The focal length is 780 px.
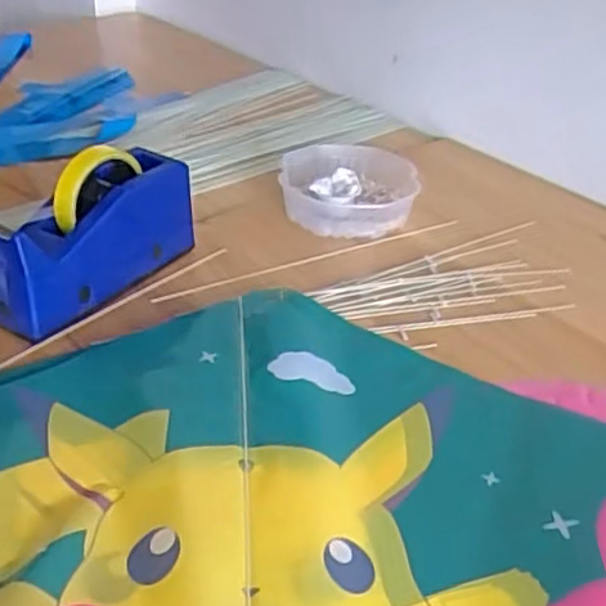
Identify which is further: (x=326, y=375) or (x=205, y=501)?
(x=326, y=375)

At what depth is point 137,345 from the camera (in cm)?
64.2

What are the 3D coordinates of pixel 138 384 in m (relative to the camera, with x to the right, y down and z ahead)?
(-0.126, 0.062, 0.606)

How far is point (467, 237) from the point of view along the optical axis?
0.852m

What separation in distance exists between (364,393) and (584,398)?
0.596ft

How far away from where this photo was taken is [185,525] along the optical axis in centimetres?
48.5

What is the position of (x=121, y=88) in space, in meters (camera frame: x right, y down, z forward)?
(-0.279, -0.332, 1.209)

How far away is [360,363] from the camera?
25.34 inches

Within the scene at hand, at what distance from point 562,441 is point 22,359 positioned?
0.427m

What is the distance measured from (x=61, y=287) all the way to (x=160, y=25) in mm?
964

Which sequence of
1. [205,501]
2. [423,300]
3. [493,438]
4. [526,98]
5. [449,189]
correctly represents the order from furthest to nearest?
[526,98]
[449,189]
[423,300]
[493,438]
[205,501]

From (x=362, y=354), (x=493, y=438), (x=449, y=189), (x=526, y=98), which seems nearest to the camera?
(x=493, y=438)

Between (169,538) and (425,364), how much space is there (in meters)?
0.274

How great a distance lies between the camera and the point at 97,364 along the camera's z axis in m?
0.624

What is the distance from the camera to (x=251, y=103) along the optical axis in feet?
3.772

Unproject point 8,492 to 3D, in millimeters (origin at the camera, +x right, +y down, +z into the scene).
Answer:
(-187, 120, 507)

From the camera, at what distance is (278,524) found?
0.490 m

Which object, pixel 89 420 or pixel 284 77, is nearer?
pixel 89 420

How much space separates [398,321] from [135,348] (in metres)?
0.233

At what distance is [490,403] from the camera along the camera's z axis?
61.0 centimetres

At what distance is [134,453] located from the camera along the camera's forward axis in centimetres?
54.6

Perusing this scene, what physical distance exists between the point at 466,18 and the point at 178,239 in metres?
0.535
